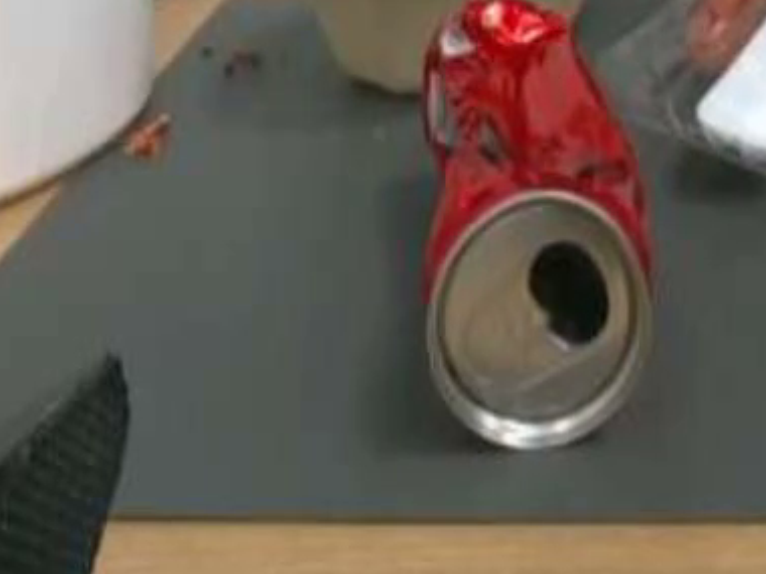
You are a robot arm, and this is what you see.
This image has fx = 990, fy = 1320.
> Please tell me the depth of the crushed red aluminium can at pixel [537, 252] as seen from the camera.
22.9 cm from the camera.
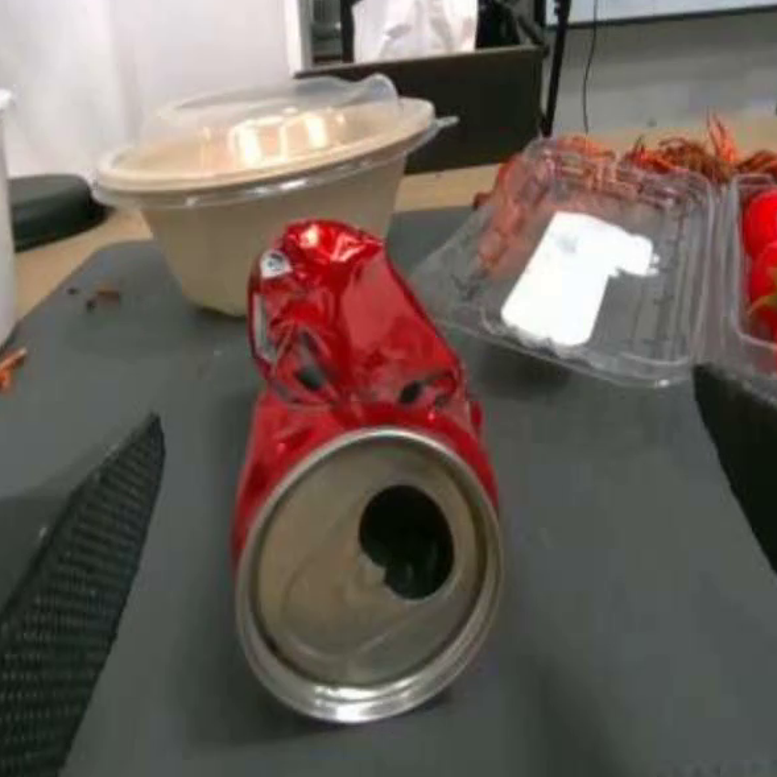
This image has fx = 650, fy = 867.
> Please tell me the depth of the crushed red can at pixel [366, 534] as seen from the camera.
12.7 cm from the camera.
